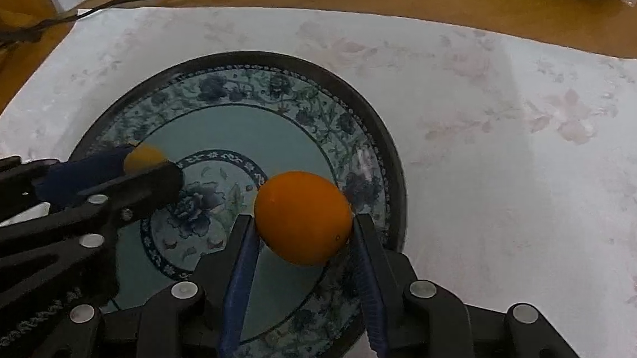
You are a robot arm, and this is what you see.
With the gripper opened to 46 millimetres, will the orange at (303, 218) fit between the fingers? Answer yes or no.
Yes.

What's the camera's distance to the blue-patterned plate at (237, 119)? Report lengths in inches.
It's roughly 7.0 inches from the lens.

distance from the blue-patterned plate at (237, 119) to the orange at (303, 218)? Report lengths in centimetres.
Close to 8.8 centimetres.

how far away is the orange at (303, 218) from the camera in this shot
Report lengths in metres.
Estimated at 0.106 metres.

